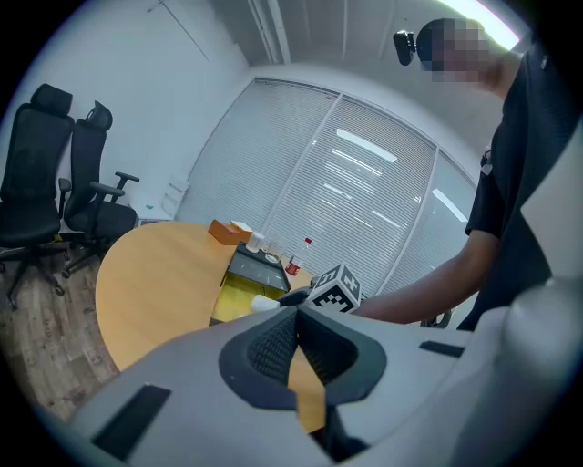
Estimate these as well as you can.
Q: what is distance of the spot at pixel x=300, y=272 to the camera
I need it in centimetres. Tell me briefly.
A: Somewhere near 86.1 cm.
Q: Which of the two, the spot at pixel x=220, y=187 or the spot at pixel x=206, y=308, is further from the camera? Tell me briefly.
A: It would be the spot at pixel x=220, y=187.
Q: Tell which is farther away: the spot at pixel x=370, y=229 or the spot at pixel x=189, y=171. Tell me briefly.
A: The more distant is the spot at pixel x=189, y=171.
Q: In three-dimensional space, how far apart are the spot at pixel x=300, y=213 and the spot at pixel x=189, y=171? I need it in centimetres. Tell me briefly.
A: Looks like 133.1 cm.
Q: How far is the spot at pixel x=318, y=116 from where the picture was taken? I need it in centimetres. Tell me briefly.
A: Maybe 104.2 cm.
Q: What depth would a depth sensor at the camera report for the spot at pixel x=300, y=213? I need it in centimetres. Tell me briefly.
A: It's about 109.2 cm away.
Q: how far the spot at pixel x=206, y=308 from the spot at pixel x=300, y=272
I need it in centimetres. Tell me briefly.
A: About 64.9 cm.
